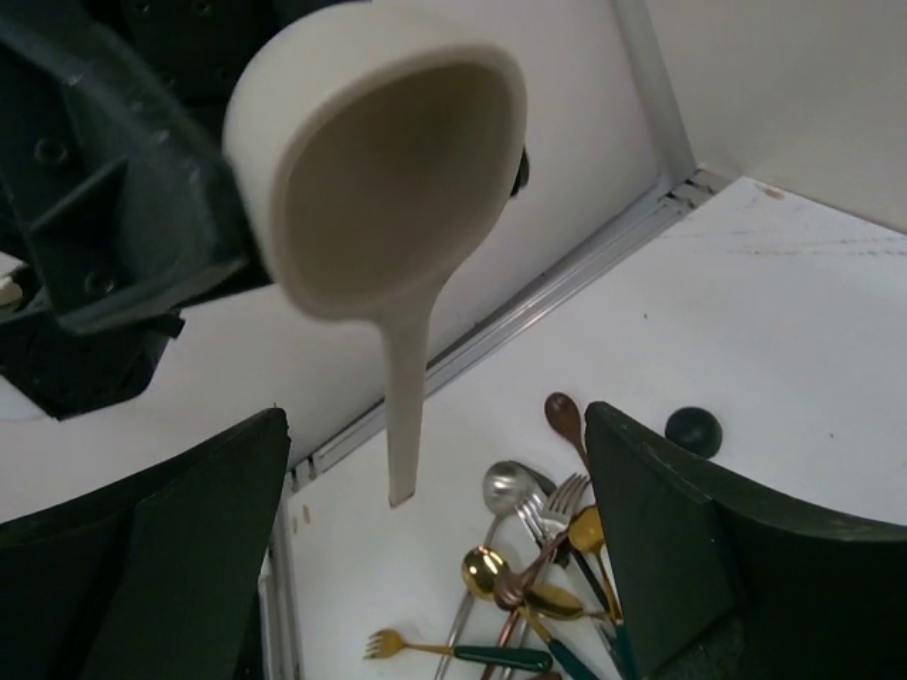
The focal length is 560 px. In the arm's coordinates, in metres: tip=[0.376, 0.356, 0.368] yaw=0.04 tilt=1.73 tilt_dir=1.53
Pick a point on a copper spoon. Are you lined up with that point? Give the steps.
Copper spoon: at (561, 411)
Where the gripper would land if it went straight down: (436, 416)
Offset right in the image ≈ -0.039 m (measured parallel to the ground, though from here the point appears right of the landing spot)
Offset up in the image ≈ 0.282 m
Image right, in the arm's axes = (cos(yaw), sin(yaw)) = (cos(0.04), sin(0.04)) = (0.999, 0.040)
Image up, in the arm's axes = (-sin(yaw), cos(yaw)) = (-0.040, 0.999)
Move = offset right × image right + offset up × image up = -0.039 × (0.999, 0.040) + 0.282 × (-0.040, 0.999) = (-0.050, 0.280) m
Target = tip + move = (0.376, 0.356) + (-0.050, 0.280) = (0.326, 0.636) m
Length of the move = √((-0.050)² + 0.280²) = 0.284 m
Lined up (within 0.02 m)? 0.284 ≥ 0.02, so no
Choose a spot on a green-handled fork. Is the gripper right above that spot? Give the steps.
Green-handled fork: at (386, 643)
Where the gripper would land if it went straight down: (436, 416)
Offset right in the image ≈ -0.240 m
Offset up in the image ≈ 0.107 m (measured parallel to the ground, though from here the point appears below the landing spot)
Image right, in the arm's axes = (cos(yaw), sin(yaw)) = (cos(0.04), sin(0.04)) = (0.999, 0.040)
Image up, in the arm's axes = (-sin(yaw), cos(yaw)) = (-0.040, 0.999)
Move = offset right × image right + offset up × image up = -0.240 × (0.999, 0.040) + 0.107 × (-0.040, 0.999) = (-0.244, 0.097) m
Target = tip + move = (0.376, 0.356) + (-0.244, 0.097) = (0.132, 0.453) m
Length of the move = √((-0.244)² + 0.097²) = 0.263 m
Lined up (within 0.02 m)? 0.263 ≥ 0.02, so no
